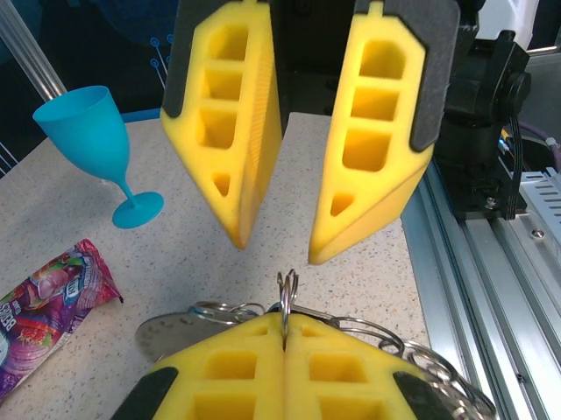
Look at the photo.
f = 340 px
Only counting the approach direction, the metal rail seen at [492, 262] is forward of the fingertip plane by 7.7 inches.
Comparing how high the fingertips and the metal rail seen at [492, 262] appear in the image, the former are lower.
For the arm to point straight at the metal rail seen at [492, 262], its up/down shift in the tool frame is 4.5 inches down.
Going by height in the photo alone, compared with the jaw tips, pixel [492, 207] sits higher.
